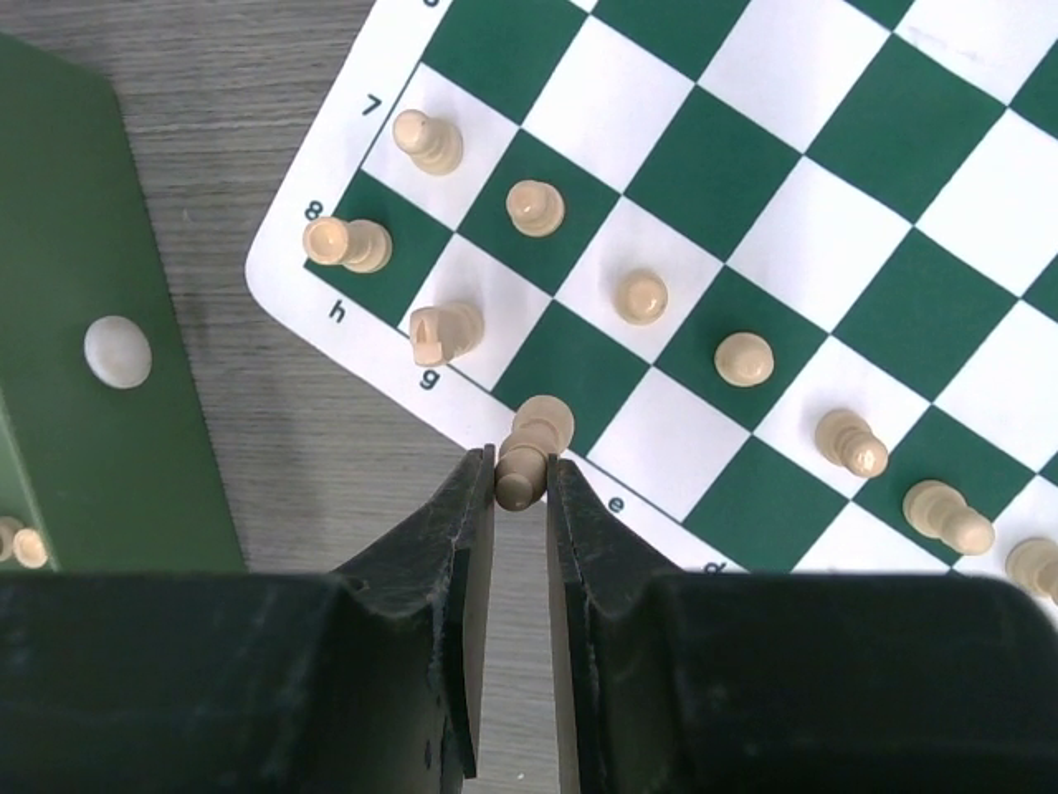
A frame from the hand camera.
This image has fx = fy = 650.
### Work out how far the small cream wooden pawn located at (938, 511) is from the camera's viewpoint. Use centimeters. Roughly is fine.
Maybe 18cm.

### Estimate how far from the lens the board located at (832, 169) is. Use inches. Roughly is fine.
Roughly 7in from the viewpoint.

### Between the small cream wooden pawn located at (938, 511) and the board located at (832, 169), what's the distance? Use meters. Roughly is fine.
The distance is about 0.10m.

